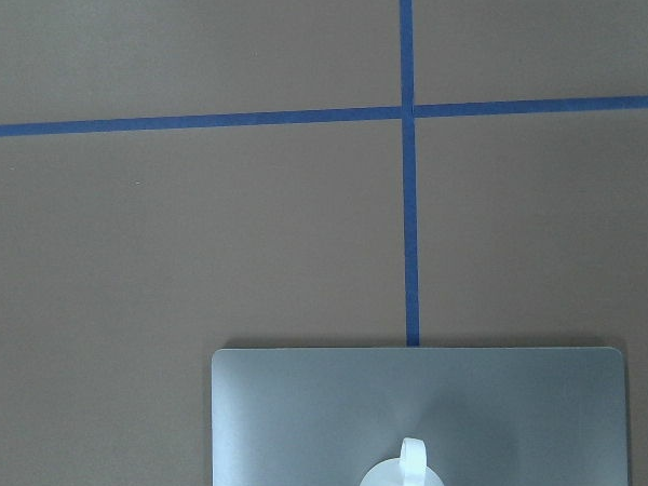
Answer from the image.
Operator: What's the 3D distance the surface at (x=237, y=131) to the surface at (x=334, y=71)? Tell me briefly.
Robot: Somewhere around 0.091 meters.
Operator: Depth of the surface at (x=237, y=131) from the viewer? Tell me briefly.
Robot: About 0.404 meters from the camera.
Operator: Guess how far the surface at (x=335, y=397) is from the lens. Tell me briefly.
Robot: Close to 0.380 meters.
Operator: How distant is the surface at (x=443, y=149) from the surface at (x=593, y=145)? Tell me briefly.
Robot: Somewhere around 0.110 meters.
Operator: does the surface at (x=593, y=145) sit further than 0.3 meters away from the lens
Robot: yes
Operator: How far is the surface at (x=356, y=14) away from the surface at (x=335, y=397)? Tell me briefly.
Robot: About 0.299 meters apart.
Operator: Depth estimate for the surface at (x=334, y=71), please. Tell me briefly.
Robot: Roughly 0.398 meters.
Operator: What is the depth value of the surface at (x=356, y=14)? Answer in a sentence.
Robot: I'd estimate 0.398 meters.
